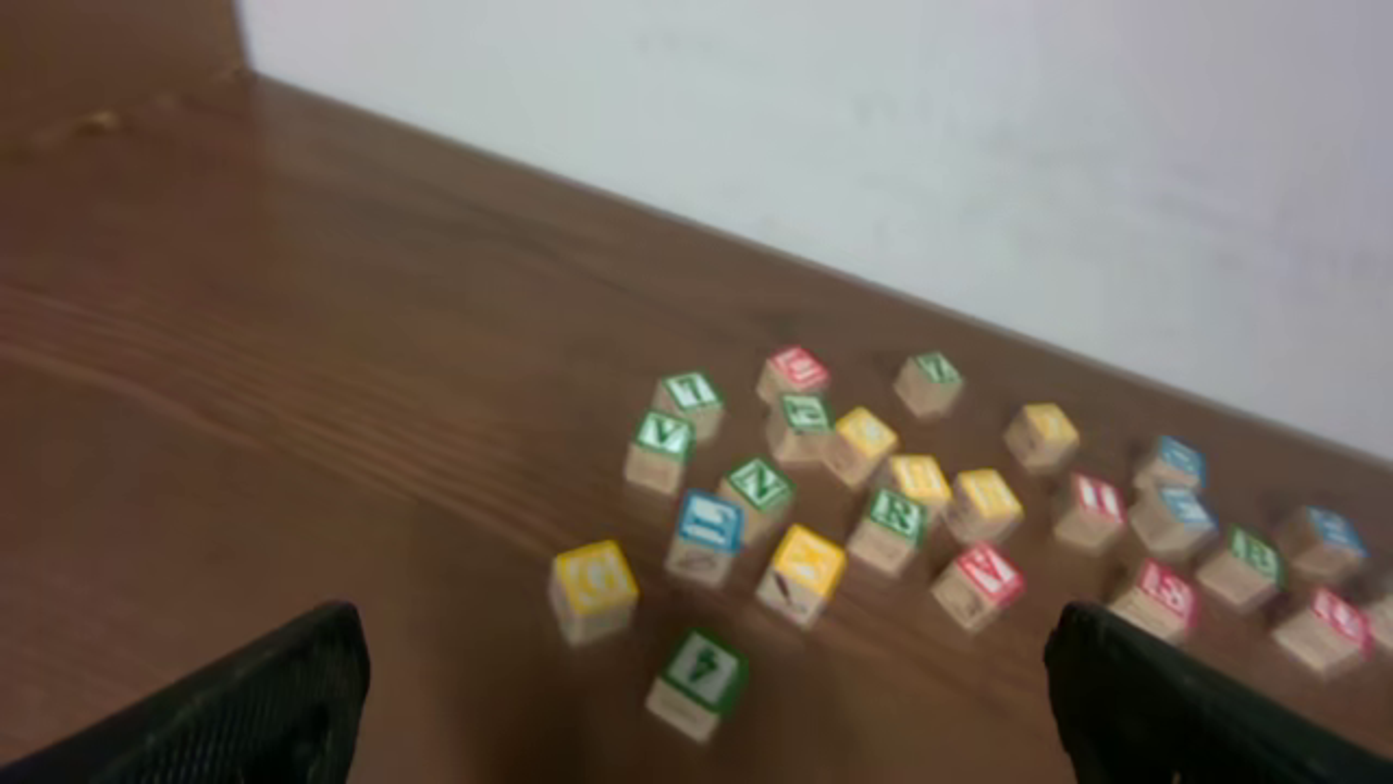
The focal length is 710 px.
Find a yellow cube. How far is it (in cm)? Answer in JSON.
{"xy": [799, 580], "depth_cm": 33.8}
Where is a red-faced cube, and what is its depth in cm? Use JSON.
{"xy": [1159, 606], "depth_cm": 38.1}
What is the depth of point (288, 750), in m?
0.08
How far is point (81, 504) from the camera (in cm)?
31.6
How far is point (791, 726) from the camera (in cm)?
31.8
